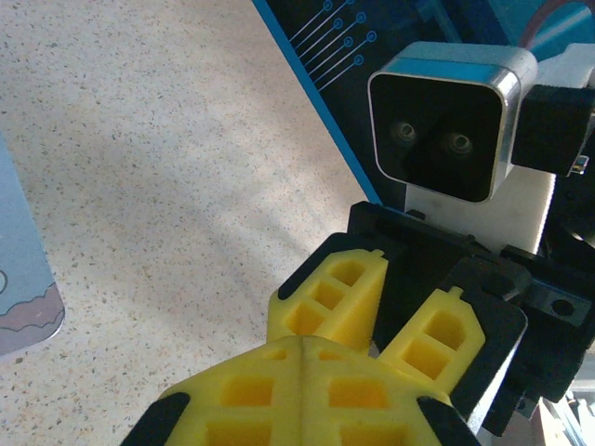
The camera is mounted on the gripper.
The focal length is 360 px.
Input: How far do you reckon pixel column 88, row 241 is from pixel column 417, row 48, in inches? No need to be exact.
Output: 11
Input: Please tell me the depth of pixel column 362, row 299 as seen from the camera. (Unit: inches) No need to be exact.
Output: 5
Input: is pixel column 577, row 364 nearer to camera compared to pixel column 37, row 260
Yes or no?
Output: yes
